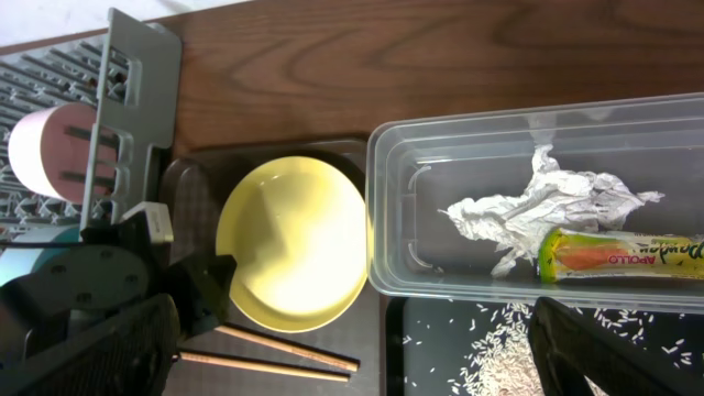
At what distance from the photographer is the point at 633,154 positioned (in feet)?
1.022

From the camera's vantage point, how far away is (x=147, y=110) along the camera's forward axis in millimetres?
445

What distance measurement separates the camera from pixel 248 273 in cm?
41.1

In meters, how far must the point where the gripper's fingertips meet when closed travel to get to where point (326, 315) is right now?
0.289

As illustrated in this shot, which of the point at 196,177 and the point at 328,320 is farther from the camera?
the point at 196,177

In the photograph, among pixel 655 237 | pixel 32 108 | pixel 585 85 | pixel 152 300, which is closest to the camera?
pixel 152 300

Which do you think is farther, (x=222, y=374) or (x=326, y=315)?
(x=222, y=374)

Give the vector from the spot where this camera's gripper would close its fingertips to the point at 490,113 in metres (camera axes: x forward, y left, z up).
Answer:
(0.190, -0.113, 0.101)

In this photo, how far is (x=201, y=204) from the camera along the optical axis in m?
0.447

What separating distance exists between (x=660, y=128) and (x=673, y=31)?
0.319 feet

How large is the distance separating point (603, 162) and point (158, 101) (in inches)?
19.87

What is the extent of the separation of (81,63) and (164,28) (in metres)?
0.121

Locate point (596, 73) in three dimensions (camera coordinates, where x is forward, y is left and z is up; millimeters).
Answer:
(333, -233, 116)

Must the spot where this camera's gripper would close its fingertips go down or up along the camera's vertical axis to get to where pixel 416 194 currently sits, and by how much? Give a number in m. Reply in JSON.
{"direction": "up", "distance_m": 0.037}

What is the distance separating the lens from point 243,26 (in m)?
0.469

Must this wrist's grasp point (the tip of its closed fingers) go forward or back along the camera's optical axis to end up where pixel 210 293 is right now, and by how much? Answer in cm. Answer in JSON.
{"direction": "forward", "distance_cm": 21.5}

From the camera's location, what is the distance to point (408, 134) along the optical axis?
0.297 metres

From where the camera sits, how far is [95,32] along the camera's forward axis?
0.546 meters

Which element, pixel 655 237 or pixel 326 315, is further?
pixel 326 315

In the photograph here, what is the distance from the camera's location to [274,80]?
0.442 m

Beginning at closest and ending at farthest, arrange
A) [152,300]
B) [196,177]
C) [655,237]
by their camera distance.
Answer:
[152,300], [655,237], [196,177]

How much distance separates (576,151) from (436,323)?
207 millimetres

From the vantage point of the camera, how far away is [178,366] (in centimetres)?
42.3

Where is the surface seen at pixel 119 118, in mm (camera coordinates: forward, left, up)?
(409, 265, 90)

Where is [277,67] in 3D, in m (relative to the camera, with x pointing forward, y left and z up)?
(0.444, 0.088, 0.160)

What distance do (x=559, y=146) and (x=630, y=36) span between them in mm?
124

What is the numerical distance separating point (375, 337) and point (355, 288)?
0.169 feet
